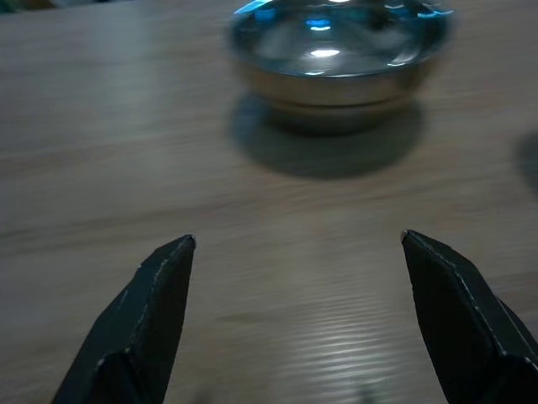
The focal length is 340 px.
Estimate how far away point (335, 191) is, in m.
0.223
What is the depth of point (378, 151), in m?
0.246
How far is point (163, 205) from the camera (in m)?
0.220
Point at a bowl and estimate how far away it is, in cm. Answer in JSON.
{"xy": [336, 46], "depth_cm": 27.9}
